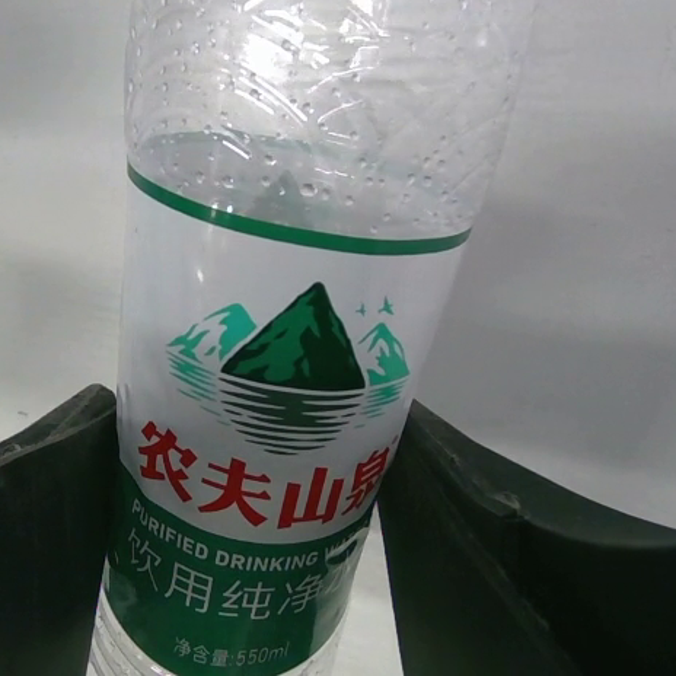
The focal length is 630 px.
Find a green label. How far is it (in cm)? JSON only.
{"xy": [229, 606], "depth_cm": 10.5}
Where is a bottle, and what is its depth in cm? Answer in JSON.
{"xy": [299, 293], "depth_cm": 8.8}
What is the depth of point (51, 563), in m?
0.097
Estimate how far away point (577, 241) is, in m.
0.160
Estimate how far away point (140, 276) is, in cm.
9.9
